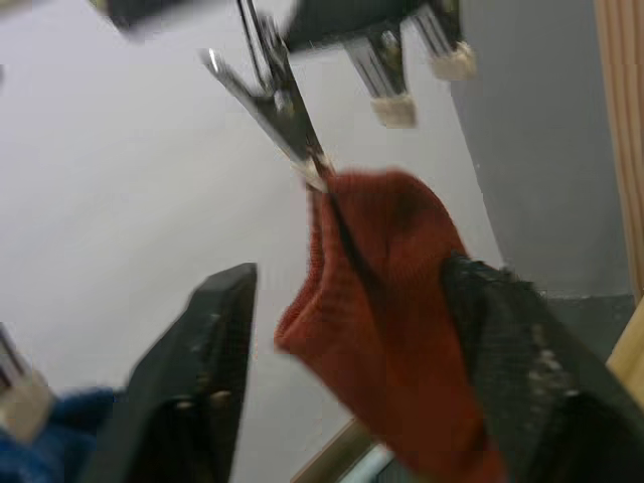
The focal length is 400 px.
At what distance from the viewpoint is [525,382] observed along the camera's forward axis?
6.5 centimetres

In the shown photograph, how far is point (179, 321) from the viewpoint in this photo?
0.073m

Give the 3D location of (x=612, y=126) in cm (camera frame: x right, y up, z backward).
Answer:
(26.7, 10.3, -35.9)

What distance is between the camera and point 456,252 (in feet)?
0.346

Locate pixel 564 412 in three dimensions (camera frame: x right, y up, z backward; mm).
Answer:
(37, -26, -59)

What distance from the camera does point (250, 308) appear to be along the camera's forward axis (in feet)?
0.308

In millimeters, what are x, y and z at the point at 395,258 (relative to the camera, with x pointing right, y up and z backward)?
(20, -5, -107)

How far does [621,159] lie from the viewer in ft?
1.211

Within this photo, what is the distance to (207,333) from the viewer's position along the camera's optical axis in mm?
69

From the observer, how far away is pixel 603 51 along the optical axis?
333 mm

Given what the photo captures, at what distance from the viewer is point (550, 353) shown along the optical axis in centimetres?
6.3

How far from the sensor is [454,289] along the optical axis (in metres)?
0.094
